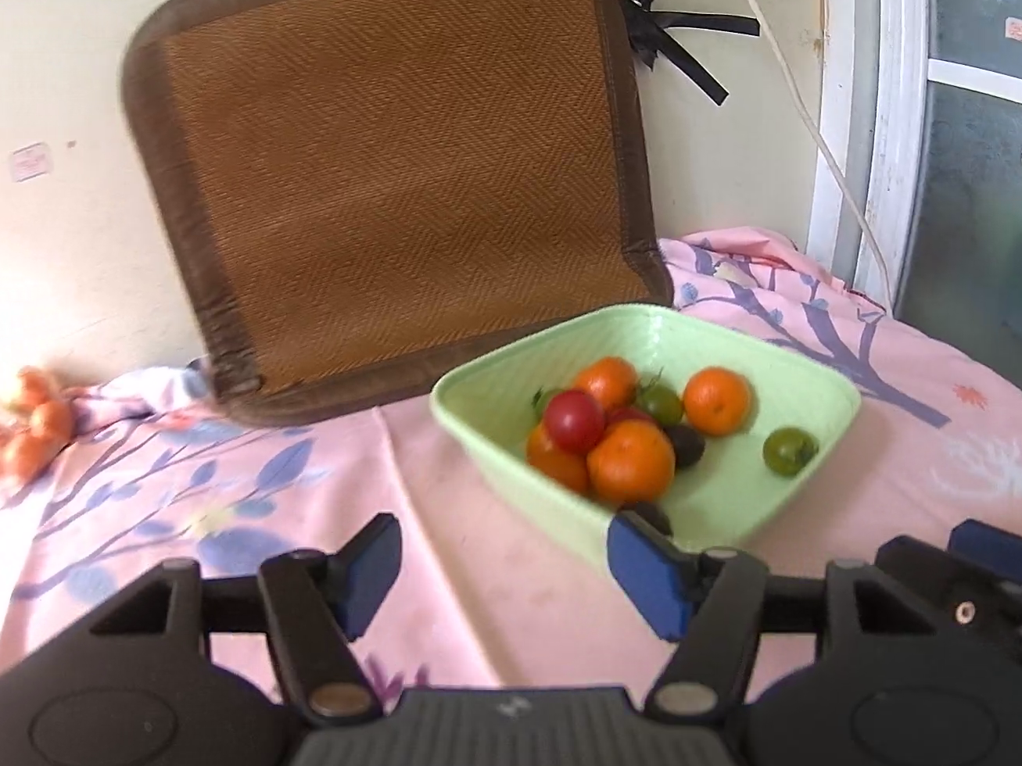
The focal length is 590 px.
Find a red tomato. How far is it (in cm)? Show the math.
Pixel: (575, 421)
Edges: (552, 398), (596, 443)
Apparent span = sqrt((596 - 552)^2 + (443 - 398)^2) = 63 px
True span ≈ 2.8 cm
Distance from the camera = focal length * true span / apparent span = 590 * 2.8 / 63 = 26.2 cm
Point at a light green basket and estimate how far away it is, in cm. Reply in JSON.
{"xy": [718, 502], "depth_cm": 27.0}
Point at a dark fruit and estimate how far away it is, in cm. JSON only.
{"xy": [787, 450], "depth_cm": 26.4}
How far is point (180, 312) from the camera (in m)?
0.40
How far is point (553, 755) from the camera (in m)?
0.05
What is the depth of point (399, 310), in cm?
44.5
